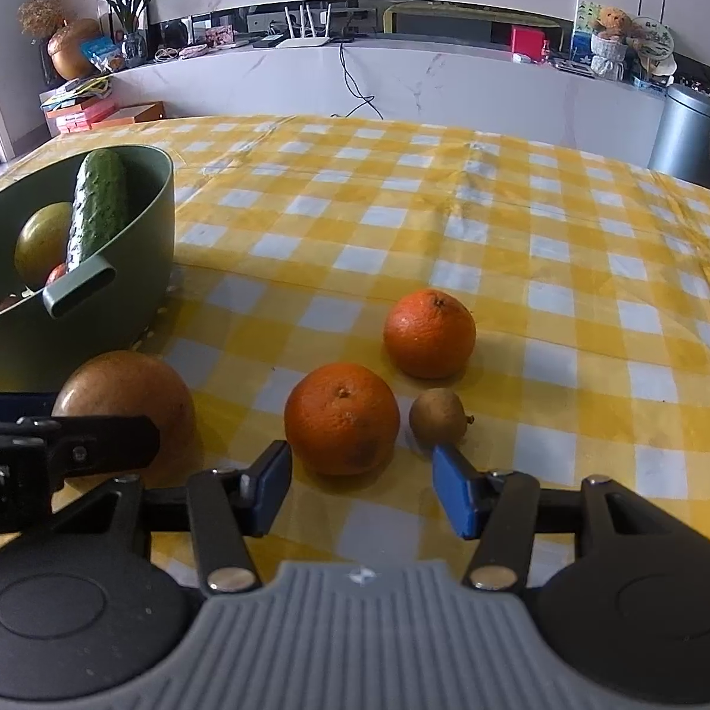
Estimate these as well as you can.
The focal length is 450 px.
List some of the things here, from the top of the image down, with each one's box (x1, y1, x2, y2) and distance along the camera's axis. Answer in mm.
teddy bear: [598, 7, 631, 39], 1122 mm
brown vase: [48, 19, 102, 81], 1480 mm
red box: [511, 26, 546, 62], 1300 mm
green cucumber: [67, 149, 129, 271], 221 mm
yellow-green round fruit: [14, 202, 72, 289], 234 mm
orange fruit: [383, 289, 476, 379], 201 mm
round brown fruit: [52, 351, 199, 486], 143 mm
orange fruit: [284, 363, 401, 476], 164 mm
small brown fruit: [409, 388, 474, 449], 180 mm

